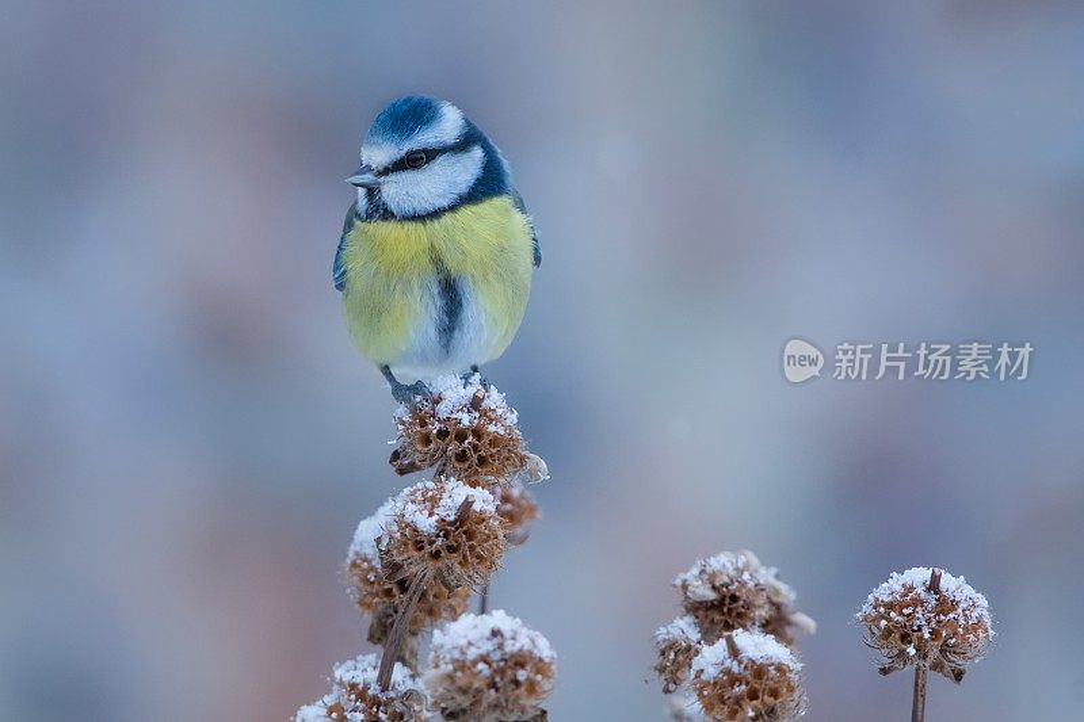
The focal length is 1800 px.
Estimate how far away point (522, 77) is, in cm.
76.7
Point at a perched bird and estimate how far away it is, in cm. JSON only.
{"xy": [434, 245], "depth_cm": 54.0}
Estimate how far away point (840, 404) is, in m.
0.753
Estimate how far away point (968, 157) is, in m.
0.779
